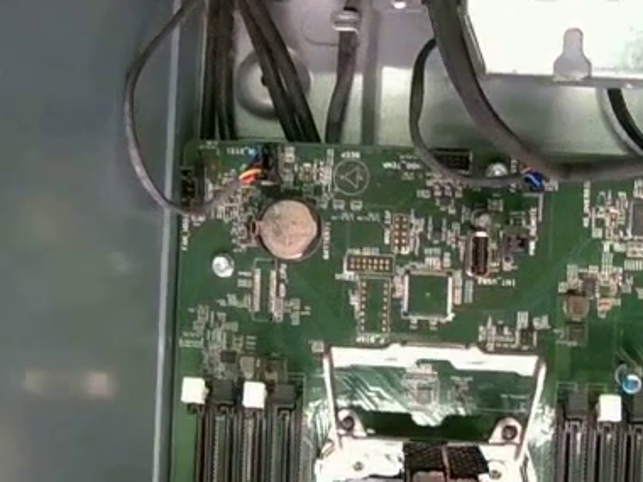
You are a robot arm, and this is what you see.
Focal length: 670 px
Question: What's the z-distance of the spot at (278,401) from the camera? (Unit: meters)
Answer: About 0.228 m.

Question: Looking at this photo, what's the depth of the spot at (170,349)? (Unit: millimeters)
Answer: About 243 mm.

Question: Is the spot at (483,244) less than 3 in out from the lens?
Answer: no

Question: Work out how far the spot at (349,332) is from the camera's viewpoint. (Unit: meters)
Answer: Somewhere near 0.236 m.

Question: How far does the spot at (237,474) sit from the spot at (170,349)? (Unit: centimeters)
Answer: roughly 5.0 cm

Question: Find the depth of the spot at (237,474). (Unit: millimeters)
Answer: Estimated at 241 mm.

